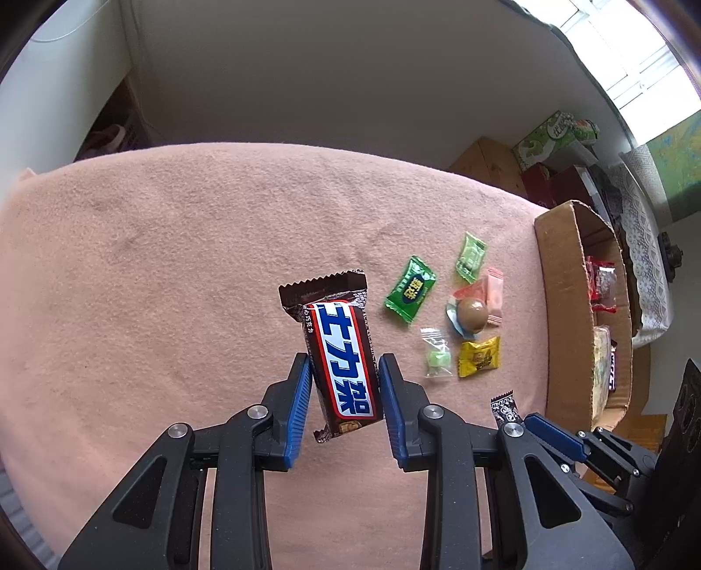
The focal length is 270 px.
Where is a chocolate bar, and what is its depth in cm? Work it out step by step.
Location: (329, 305)
Endpoints: (320, 277), (354, 430)
Size in the image = √((354 - 320)² + (430 - 277)²) = 157 px
Physical size ≈ 7.0 cm
Depth = focal length × physical size / size in the image = 270 × 7.0 / 157 = 12.0 cm
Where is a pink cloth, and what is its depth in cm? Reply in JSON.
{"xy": [144, 266], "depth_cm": 14.3}
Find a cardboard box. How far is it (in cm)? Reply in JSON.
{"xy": [570, 232], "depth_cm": 19.5}
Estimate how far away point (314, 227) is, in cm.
18.1
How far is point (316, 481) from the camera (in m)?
0.146
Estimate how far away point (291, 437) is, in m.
0.071
